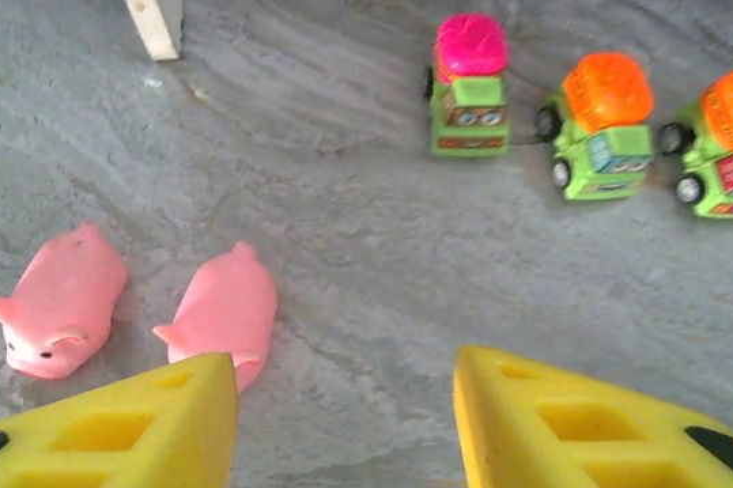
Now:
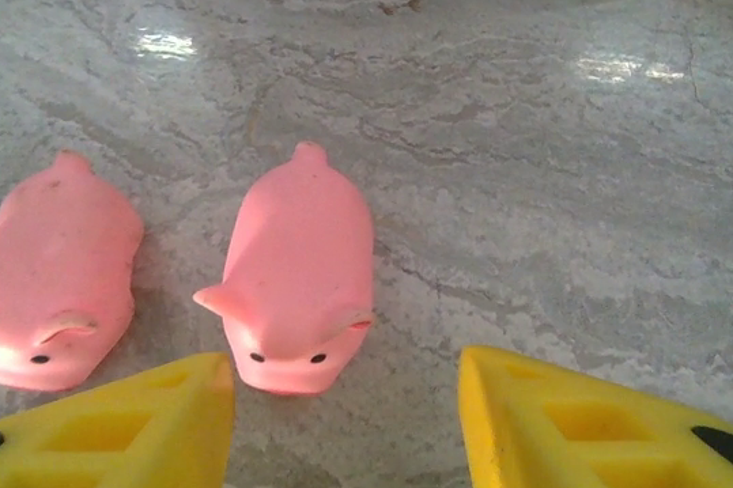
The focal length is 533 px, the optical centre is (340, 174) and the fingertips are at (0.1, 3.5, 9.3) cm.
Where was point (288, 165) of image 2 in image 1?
[229, 254]
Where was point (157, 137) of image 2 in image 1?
[147, 216]
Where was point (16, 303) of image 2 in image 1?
[40, 316]
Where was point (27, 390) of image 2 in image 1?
[29, 376]
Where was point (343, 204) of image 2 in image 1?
[260, 285]
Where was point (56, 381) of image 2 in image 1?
[51, 372]
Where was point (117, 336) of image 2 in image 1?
[96, 348]
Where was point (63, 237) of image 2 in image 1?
[77, 277]
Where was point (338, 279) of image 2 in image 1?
[248, 333]
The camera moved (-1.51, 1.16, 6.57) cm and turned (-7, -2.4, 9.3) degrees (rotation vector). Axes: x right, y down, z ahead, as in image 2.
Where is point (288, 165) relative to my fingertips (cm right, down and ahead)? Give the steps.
In image 1: (229, 254)
Lens distortion: small
Corrected for the turn = (229, 254) rotated by (7, 2.4, -9.3) degrees = (262, 203)
Shift in y = 203 - 165 = 38 px
Pixels from centre = 203 - 174 = 29 px
Depth = (focal length * move down - pixels from centre * move ahead) / shift = (533 * 1.16 - 29 * 6.57) / 38 = (618.28 - 190.53) / 38 = 427.75 / 38 = 11.3 cm
Right of the camera = (x - centre x) * depth / focal length = (288 - 340) * 11.3 / 533 = -1.1 cm
Down from the camera = (y - centre y) * depth / focal length = (165 - 174) * 11.3 / 533 = -0.2 cm
From the fingertips = (right, down, depth) - fingertips = (-1.1, -0.2, 11.3) - (0.1, 3.5, 9.3) = (-1.2, -3.7, 2.0) cm
Between the fingers? no
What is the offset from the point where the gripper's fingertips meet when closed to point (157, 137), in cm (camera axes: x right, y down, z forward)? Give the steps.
In image 1: (147, 216)
Lens distortion: small
Corrected for the turn = (147, 216) rotated by (7, 2.4, -9.3) degrees = (177, 179)
Shift in y = 179 - 137 = 42 px
Pixels from centre = 179 - 174 = 5 px
Depth = (focal length * move down - pixels from centre * move ahead) / shift = (533 * 1.16 - 5 * 6.57) / 42 = (618.28 - 32.85) / 42 = 585.43 / 42 = 13.9 cm
Right of the camera = (x - centre x) * depth / focal length = (157 - 340) * 13.9 / 533 = -4.8 cm
Down from the camera = (y - centre y) * depth / focal length = (137 - 174) * 13.9 / 533 = -1.0 cm
From the fingertips = (right, down, depth) - fingertips = (-4.8, -1.0, 13.9) - (0.1, 3.5, 9.3) = (-4.9, -4.5, 4.6) cm
Between the fingers? no
